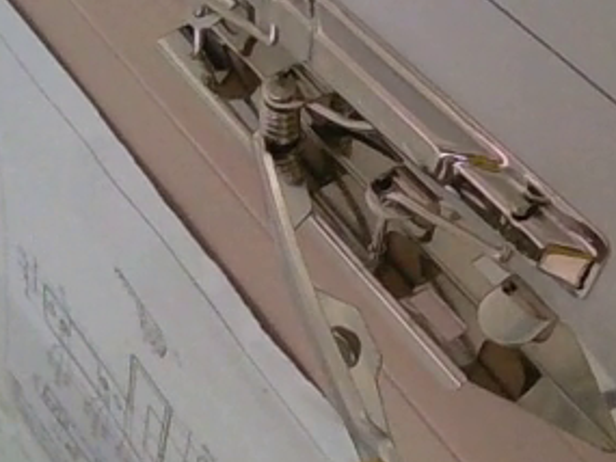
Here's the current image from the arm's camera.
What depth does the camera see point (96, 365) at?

around 27.4 centimeters

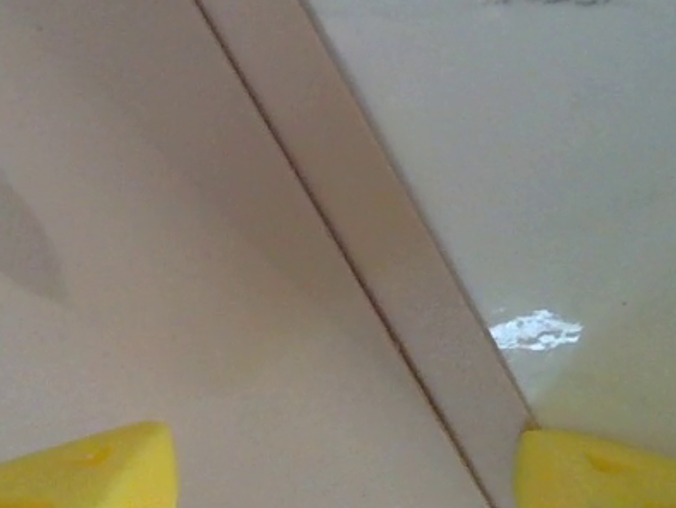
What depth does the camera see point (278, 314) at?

around 9.6 centimeters

